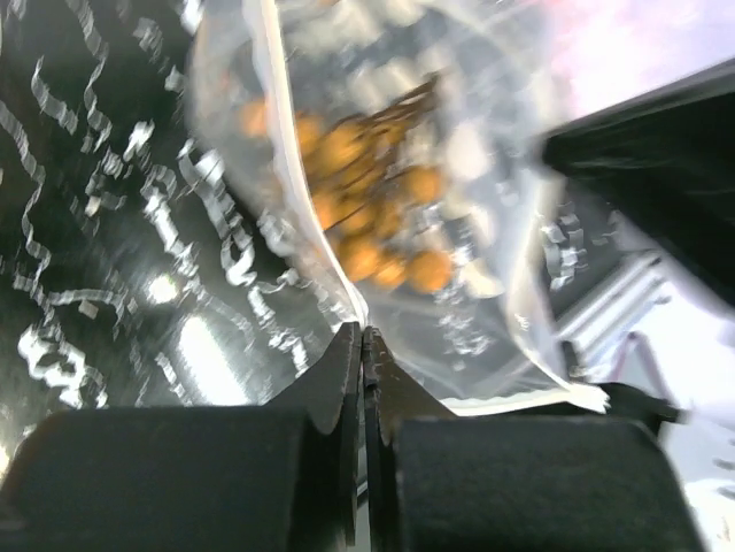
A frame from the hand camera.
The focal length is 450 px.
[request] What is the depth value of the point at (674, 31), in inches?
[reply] 17.6in.
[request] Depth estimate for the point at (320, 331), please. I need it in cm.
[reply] Depth: 36.1cm.
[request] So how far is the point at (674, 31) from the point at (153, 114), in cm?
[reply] Just about 49.8cm.
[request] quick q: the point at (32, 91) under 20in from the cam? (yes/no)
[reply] Yes
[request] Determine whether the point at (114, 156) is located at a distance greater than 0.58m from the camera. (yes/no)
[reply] No
